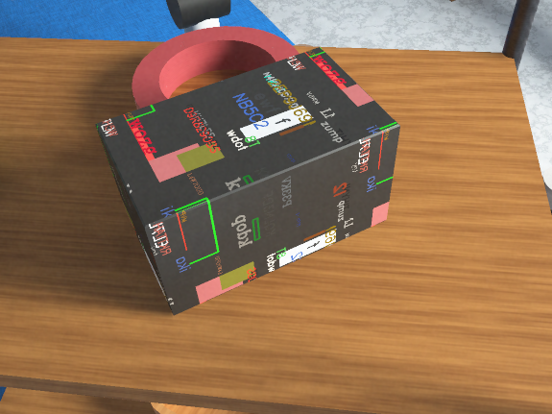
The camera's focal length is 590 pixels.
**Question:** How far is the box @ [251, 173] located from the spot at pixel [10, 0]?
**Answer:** From the box @ [251, 173] to the spot at pixel [10, 0] it is 40 in.

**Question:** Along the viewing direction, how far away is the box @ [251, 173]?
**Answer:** In camera coordinates, the box @ [251, 173] has a depth of 10 in.

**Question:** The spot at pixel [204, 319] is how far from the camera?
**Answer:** From where the picture was taken, the spot at pixel [204, 319] is about 11 in away.

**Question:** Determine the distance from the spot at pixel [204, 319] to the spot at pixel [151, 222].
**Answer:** The spot at pixel [151, 222] lies at a distance from the spot at pixel [204, 319] of about 3 in.

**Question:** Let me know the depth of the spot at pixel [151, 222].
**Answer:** From the lens, the spot at pixel [151, 222] is about 9 in away.

